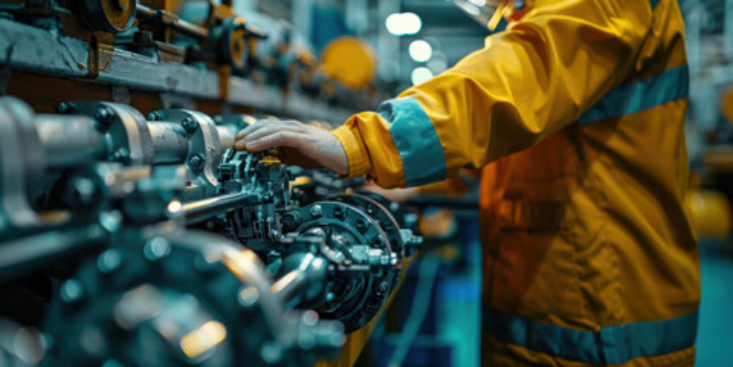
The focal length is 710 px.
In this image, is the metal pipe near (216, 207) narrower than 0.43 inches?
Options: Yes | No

No

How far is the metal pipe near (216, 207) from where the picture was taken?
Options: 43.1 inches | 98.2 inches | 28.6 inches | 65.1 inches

43.1 inches

